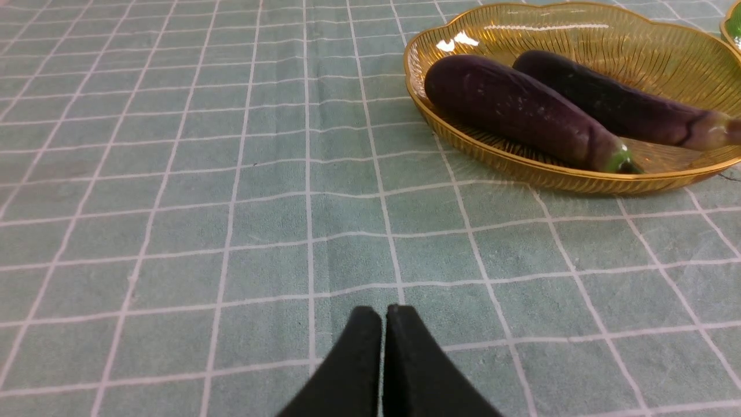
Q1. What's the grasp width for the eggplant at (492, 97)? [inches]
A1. It measures about 1.5 inches.

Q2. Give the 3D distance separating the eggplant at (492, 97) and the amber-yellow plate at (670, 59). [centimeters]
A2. Roughly 17.6 centimeters in a straight line.

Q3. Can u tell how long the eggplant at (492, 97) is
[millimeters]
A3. Maybe 143 millimeters.

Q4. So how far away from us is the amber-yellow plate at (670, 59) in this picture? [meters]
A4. Maybe 0.417 meters.

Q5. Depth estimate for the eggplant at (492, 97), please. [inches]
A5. The camera is 13.8 inches from the eggplant at (492, 97).

